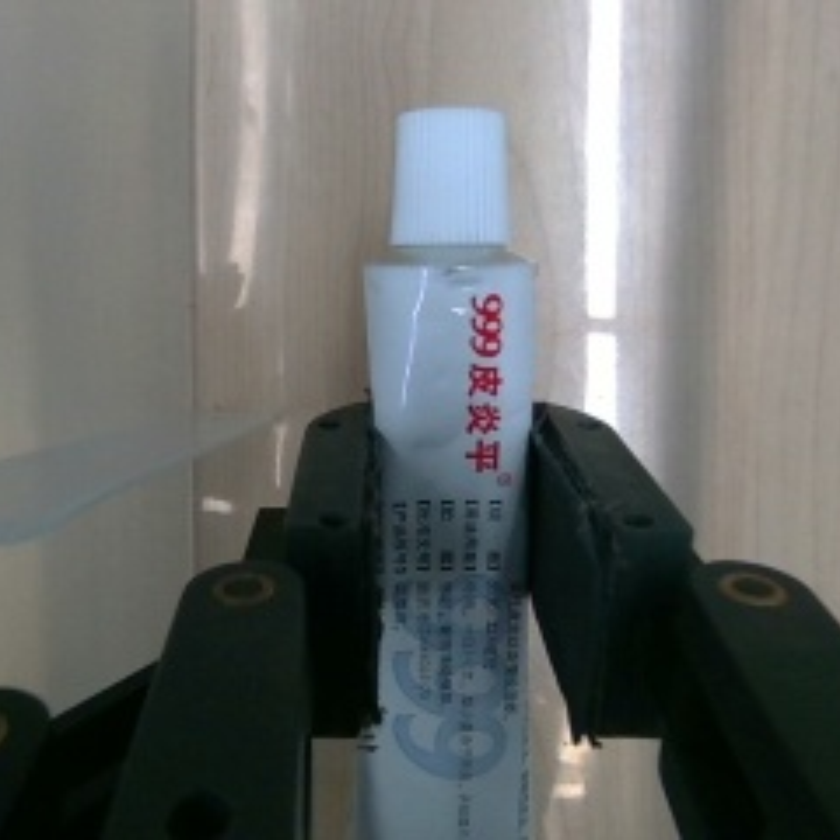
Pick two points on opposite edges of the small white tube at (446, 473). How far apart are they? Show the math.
Real size ≈ 1.7 cm
Edge pixels: (383, 473), (523, 475)
Apparent size = sqrt((523 - 383)^2 + (475 - 473)^2) = 140 px
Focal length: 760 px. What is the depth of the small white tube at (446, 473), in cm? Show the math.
Depth = focal length * real size / apparent size = 760 * 1.7 / 140 = 9.2 cm
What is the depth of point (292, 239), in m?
0.143
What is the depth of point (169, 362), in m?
0.146
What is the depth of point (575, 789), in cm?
15.0
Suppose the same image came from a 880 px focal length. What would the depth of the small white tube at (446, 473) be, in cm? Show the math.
Depth = focal length * real size / apparent size = 880 * 1.7 / 140 = 10.7 cm
